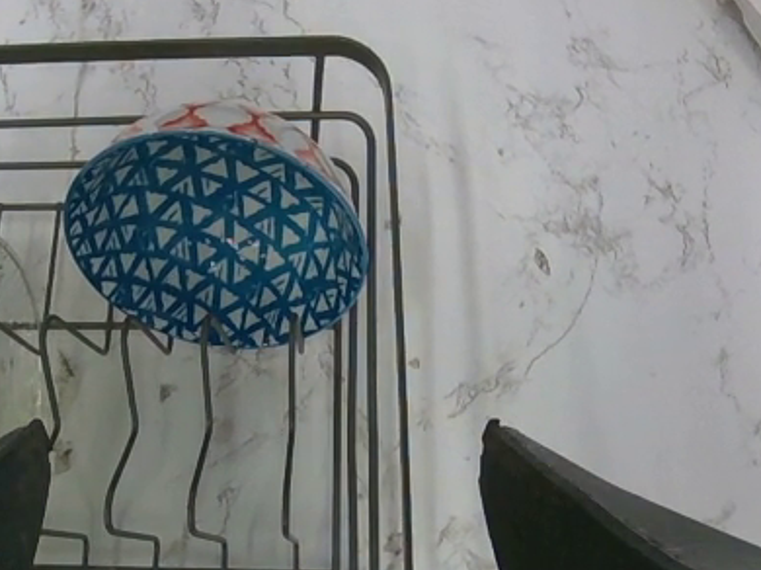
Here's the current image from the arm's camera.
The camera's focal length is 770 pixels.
tcp to the dish rack located at (182, 436) along the approach axis, how far
Use cm.
11.8 cm
Distance from the jaw tips to the bowl located at (211, 221) along the approach axis? Use cm.
12.8 cm
Side offset from my fingertips to the bowl located at (211, 221)? Use cm.
left 1.9 cm
For alignment with the dish rack located at (182, 436), what lateral step should the arm take? Use cm.
left 3.9 cm
